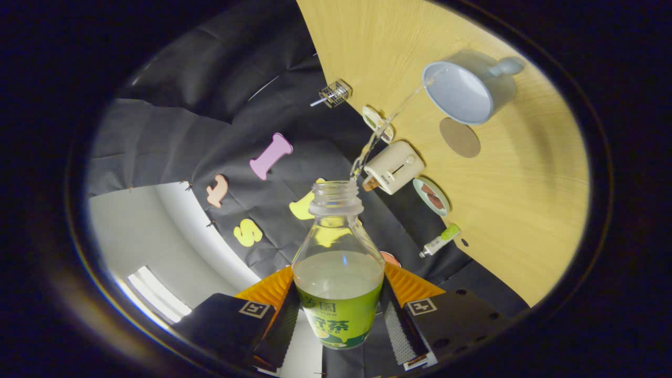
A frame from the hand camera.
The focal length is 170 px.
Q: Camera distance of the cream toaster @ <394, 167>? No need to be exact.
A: 49 centimeters
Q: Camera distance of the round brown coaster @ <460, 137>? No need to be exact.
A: 30 centimeters
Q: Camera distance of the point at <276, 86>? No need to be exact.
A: 79 centimeters
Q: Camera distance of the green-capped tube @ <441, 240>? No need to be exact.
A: 56 centimeters
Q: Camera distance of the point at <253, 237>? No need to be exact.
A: 107 centimeters
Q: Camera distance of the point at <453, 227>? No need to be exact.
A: 59 centimeters
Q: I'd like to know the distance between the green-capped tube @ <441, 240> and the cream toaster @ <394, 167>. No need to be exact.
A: 40 centimeters
